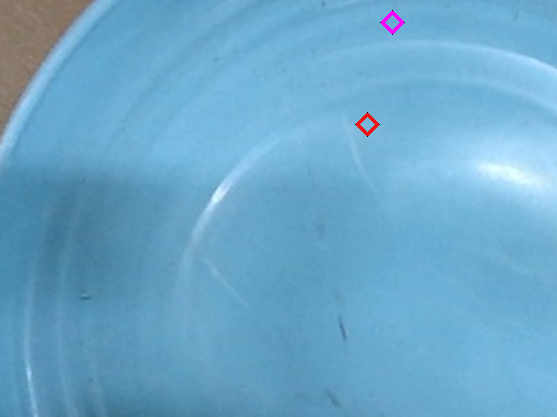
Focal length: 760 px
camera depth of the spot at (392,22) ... 17 centimetres
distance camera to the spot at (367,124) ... 17 centimetres
